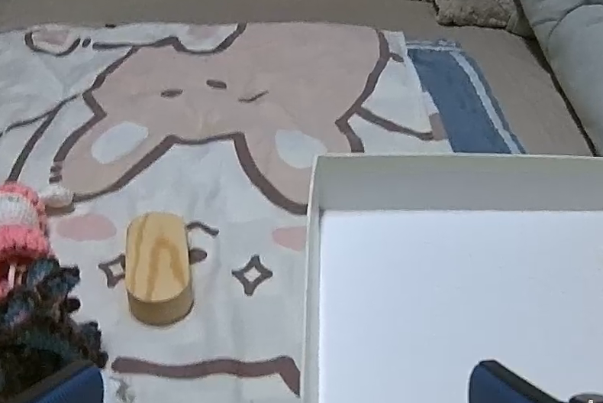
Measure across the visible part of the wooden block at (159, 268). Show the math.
True size ≈ 4.5 cm
Edge pixels: (125, 271), (189, 266)
Size in pixels = √((189 - 125)² + (271 - 266)²) = 64 px
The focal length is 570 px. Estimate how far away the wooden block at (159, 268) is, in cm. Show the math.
Depth = focal length × true size / size in pixels = 570 × 4.5 / 64 = 40.1 cm
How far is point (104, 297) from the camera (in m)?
0.38
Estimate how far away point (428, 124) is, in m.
0.51
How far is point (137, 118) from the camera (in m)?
0.55
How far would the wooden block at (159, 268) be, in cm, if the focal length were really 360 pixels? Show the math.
Depth = focal length × true size / size in pixels = 360 × 4.5 / 64 = 25.3 cm
